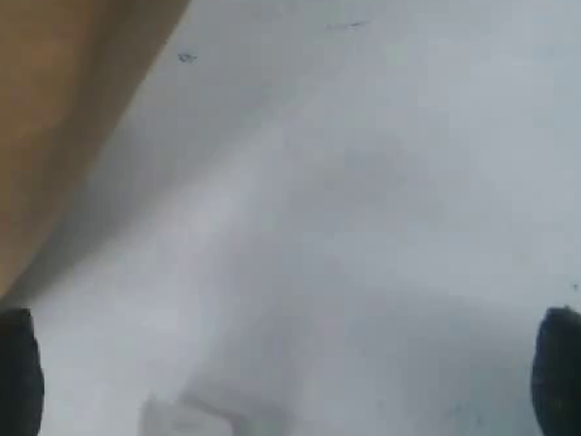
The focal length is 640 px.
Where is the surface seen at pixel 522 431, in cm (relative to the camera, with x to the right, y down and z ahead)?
(4.8, 4.4, 13.8)

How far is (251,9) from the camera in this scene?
0.938 feet

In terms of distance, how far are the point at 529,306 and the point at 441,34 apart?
5.16 inches

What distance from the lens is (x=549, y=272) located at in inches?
6.50

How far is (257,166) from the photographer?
21.0cm

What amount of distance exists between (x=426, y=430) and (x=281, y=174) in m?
0.093

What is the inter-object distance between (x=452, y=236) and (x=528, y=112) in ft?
0.200

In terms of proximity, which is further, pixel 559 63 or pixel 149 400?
pixel 559 63

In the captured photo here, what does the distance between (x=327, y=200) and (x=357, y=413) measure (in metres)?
0.069

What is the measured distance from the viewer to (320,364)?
6.12 inches

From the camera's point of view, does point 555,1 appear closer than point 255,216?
No

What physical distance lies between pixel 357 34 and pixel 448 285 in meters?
0.132

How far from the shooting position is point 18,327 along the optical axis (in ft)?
0.359

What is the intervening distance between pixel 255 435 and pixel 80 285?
7.1cm

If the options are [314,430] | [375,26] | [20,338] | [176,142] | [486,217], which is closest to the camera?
[20,338]

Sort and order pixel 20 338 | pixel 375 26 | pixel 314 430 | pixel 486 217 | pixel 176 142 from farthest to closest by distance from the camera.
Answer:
pixel 375 26 > pixel 176 142 > pixel 486 217 > pixel 314 430 > pixel 20 338

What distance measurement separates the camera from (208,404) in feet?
0.500

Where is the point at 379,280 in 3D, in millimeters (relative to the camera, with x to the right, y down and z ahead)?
(23, 16, 171)

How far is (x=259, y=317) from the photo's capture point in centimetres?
16.8

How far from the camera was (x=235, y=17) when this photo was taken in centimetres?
28.3

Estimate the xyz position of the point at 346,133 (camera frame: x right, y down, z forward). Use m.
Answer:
(0.019, -0.028, 0.215)

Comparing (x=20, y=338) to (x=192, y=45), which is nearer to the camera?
(x=20, y=338)

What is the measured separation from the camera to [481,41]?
0.243 m
